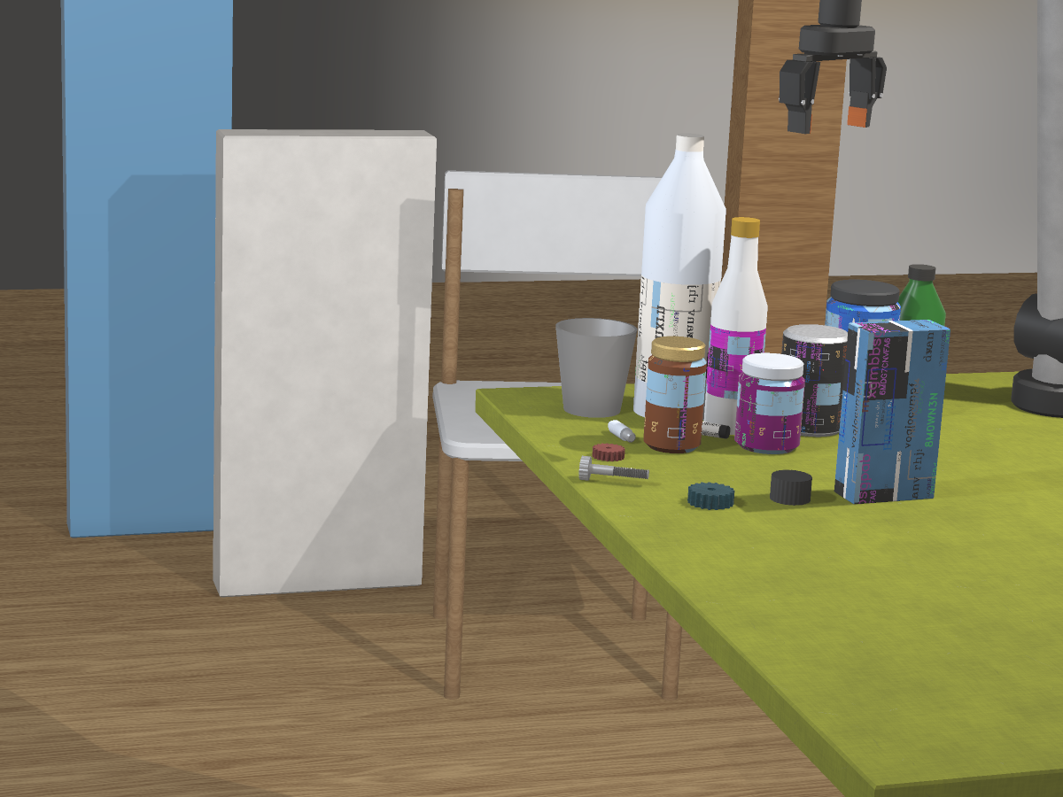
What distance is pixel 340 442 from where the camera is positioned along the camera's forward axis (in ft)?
13.360

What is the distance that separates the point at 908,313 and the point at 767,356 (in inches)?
8.65

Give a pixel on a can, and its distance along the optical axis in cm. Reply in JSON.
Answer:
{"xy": [819, 375], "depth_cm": 229.6}

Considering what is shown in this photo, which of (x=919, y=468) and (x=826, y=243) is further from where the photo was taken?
(x=826, y=243)

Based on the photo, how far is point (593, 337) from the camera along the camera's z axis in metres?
2.316

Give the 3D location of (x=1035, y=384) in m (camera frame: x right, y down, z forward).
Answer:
(0.579, -0.016, 2.446)

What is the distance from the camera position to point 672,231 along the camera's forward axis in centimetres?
229.7

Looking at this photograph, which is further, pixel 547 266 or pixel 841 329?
pixel 547 266

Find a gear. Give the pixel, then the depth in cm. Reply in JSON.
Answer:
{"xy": [710, 496], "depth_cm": 204.8}

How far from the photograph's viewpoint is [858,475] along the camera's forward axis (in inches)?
81.99

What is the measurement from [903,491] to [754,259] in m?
0.325

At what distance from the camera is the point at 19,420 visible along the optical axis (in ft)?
17.032

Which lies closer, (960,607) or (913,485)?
(960,607)

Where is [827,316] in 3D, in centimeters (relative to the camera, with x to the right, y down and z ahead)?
(33.1, -9.1, 238.0)

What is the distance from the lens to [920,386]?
2.080m

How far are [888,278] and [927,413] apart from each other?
5338 millimetres

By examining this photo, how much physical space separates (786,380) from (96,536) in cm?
247.7

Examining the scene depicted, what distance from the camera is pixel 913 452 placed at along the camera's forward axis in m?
2.097

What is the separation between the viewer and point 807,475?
2.096 meters
